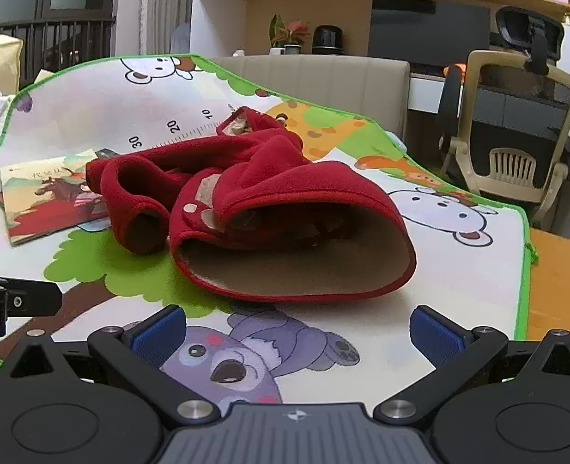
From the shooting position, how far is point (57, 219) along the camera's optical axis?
1.318 feet

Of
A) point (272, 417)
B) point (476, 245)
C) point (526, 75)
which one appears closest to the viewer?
point (272, 417)

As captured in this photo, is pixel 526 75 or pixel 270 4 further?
pixel 270 4

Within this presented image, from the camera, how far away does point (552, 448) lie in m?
0.034

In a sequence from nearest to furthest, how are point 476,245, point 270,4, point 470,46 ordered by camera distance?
1. point 476,245
2. point 470,46
3. point 270,4

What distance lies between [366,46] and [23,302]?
222.2 cm

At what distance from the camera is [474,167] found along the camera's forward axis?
3.553 ft

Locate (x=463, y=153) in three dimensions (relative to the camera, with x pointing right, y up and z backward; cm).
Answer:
(61.9, 27.3, -106.3)

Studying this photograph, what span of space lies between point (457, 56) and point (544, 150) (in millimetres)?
851

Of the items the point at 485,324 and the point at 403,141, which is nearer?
the point at 485,324

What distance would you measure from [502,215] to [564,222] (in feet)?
4.154

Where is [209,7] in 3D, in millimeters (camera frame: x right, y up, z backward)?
(-553, 1606, -2055)

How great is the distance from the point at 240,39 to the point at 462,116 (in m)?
1.966

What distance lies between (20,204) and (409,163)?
871 mm

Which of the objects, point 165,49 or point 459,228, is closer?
point 459,228

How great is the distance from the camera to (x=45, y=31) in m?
1.875

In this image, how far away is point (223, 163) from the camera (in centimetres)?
46.4

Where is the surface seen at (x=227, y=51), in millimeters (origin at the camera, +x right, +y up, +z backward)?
(-442, 1341, -2301)

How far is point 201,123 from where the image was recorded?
0.785 metres

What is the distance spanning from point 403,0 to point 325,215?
1946 millimetres

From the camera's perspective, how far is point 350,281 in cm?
28.5

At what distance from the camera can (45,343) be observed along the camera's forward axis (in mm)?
69

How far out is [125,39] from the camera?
2.383 m
